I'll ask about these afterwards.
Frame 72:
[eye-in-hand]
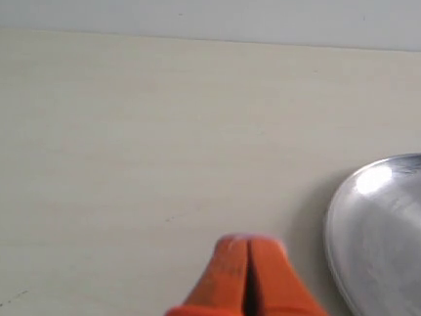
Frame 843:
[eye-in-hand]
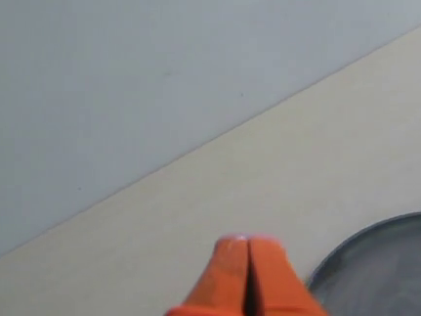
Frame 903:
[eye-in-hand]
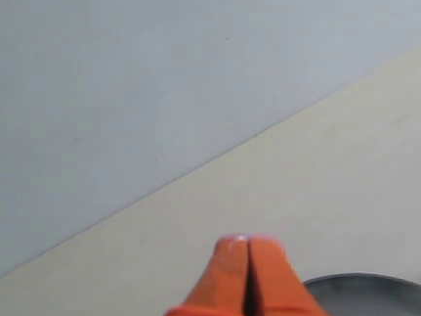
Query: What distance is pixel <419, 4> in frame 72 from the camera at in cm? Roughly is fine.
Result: ~63 cm
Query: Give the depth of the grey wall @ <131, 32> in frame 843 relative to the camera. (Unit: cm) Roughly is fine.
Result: ~57 cm
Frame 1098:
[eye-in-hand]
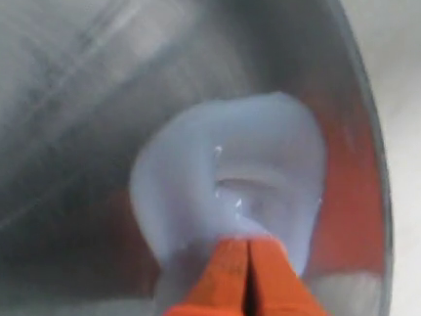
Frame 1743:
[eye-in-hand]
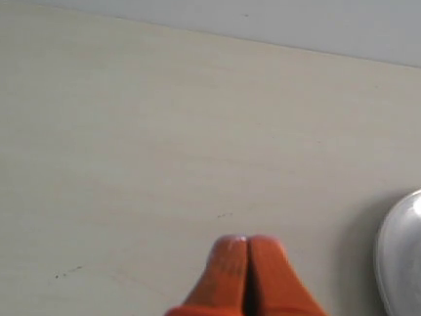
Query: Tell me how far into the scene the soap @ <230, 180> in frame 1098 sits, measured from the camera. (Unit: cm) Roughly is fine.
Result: ~12 cm
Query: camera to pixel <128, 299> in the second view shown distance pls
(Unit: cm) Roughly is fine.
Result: ~53 cm
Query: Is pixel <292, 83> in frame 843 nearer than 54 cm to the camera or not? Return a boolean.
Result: false
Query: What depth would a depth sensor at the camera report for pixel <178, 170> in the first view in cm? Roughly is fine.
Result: ~43 cm
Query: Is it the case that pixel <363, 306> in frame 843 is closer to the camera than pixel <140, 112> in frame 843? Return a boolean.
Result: true
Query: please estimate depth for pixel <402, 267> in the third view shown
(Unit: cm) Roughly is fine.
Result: ~47 cm
